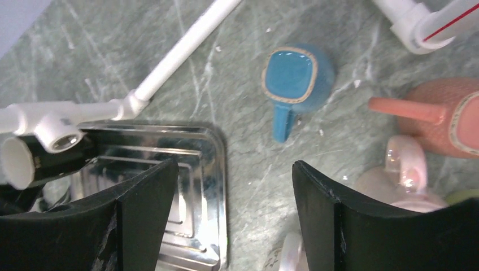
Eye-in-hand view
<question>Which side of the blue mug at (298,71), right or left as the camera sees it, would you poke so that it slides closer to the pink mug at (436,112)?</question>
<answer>left</answer>
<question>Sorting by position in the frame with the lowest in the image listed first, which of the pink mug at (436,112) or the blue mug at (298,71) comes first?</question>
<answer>the pink mug</answer>
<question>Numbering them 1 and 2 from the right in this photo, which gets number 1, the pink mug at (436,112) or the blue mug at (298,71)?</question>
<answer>the pink mug</answer>
